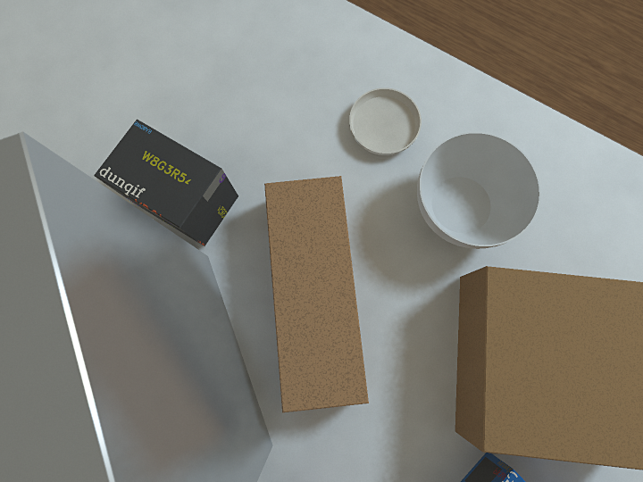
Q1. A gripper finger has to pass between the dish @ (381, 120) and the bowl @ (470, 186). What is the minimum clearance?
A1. 28mm

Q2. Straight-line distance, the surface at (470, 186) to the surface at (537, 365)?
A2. 147mm

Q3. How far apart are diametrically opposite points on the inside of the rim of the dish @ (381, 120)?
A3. 58mm

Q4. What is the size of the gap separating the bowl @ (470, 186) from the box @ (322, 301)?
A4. 54mm

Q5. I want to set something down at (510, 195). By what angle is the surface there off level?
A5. 58 degrees

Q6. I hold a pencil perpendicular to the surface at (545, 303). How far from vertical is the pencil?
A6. 0 degrees

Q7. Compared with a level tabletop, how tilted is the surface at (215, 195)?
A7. 90 degrees

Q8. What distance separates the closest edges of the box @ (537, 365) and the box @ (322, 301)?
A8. 69mm

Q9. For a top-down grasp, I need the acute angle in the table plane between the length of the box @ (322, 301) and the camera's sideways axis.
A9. 84 degrees

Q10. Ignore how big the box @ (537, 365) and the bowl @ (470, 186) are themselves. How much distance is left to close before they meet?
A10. 15mm

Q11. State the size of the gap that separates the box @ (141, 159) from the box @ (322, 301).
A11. 26mm

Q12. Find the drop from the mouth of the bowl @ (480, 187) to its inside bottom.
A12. 41mm

